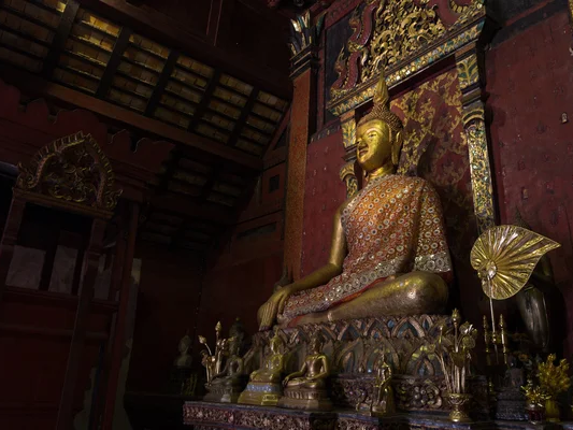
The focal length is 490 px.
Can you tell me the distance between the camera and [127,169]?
420 cm

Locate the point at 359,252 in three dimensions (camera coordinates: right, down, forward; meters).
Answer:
(0.48, 0.25, 3.21)

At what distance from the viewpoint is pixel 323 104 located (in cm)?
492

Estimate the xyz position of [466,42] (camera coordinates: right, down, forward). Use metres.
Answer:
(1.28, -1.23, 3.44)

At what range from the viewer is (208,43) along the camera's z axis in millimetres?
5100

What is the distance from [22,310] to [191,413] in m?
1.69

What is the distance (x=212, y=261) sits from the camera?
6254 millimetres

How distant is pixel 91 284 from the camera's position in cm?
376

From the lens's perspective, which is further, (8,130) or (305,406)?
(8,130)

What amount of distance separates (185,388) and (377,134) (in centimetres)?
323

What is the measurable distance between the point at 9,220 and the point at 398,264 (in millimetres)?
2757

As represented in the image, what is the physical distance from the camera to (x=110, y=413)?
3665 mm

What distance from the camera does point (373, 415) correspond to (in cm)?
187

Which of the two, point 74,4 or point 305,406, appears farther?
point 74,4

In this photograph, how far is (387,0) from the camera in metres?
4.38

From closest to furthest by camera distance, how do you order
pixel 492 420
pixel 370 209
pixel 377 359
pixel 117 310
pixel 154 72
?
pixel 492 420 < pixel 377 359 < pixel 370 209 < pixel 117 310 < pixel 154 72

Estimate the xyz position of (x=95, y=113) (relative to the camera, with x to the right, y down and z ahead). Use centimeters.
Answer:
(-194, -103, 495)

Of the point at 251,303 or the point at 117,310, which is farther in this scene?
the point at 251,303

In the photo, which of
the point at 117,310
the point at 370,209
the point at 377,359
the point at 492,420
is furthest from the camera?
the point at 117,310

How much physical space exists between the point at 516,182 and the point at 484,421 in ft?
5.63

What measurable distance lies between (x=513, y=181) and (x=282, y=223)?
2807 millimetres

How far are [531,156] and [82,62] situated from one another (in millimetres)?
4201

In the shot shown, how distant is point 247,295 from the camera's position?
5.40 meters
